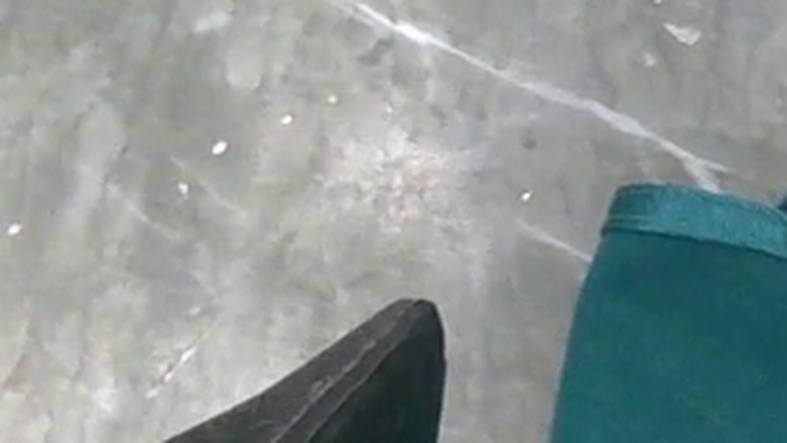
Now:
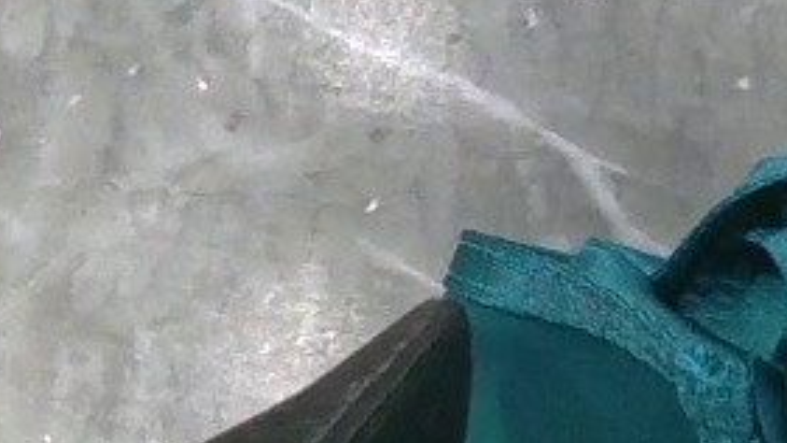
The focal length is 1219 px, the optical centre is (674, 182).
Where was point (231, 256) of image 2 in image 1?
[412, 233]
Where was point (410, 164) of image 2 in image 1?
[555, 165]
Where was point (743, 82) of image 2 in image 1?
out of view
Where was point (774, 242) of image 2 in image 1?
out of view
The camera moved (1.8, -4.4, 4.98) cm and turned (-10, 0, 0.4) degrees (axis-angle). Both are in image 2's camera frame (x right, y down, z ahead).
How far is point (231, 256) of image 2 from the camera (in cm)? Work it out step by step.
Match in image 1: (412, 233)
Lens distortion: small
Corrected for the turn = (412, 233) rotated by (10, 0, -0.4) degrees = (410, 21)
Disparity in y = 21 - 256 = -235 px
Pixels from centre = 21 - 182 = -161 px
Depth = (focal length * move down - pixels from centre * move ahead) / disparity = (1219 * (-4.4) - (-161) * 4.98) / (-235) = (-5363.6 - (-801.78)) / (-235) = -4561.82 / (-235) = 19.4 cm
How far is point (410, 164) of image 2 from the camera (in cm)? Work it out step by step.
Match in image 1: (555, 165)
Lens distortion: small
Corrected for the turn = (555, 165) rotated by (10, 0, -0.4) degrees = (552, -50)
Disparity in y = -50 - 164 = -214 px
Pixels from centre = -50 - 182 = -232 px
Depth = (focal length * move down - pixels from centre * move ahead) / disparity = (1219 * (-4.4) - (-232) * 4.98) / (-214) = (-5363.6 - (-1155.36)) / (-214) = -4208.24 / (-214) = 19.7 cm
